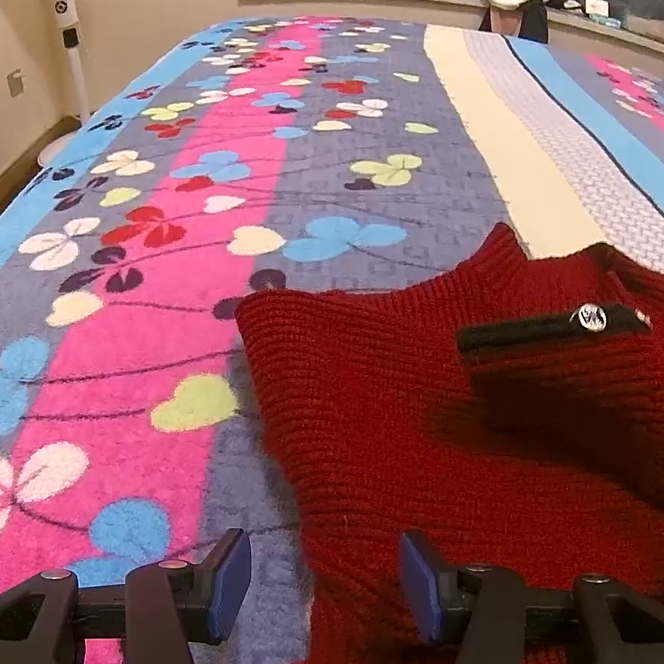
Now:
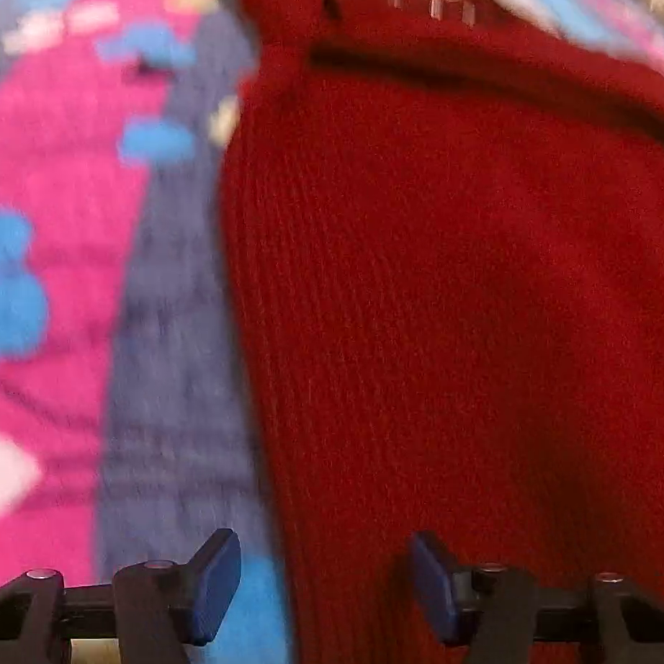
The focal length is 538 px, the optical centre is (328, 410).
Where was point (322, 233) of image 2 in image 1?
out of view
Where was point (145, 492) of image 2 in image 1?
out of view
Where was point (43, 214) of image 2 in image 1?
out of view
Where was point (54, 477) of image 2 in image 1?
out of view
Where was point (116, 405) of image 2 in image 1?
out of view
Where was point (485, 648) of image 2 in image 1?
on the gripper
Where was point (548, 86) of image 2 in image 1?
out of view
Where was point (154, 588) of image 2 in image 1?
on the gripper
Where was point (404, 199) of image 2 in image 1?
out of view
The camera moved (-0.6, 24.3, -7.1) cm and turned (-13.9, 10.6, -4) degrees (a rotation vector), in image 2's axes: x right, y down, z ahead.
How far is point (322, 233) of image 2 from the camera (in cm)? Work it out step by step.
Match in image 1: out of view, so can't triangulate
Depth: about 20.5 cm
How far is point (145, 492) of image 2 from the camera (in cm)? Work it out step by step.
Match in image 1: out of view, so can't triangulate
Depth: about 15.7 cm
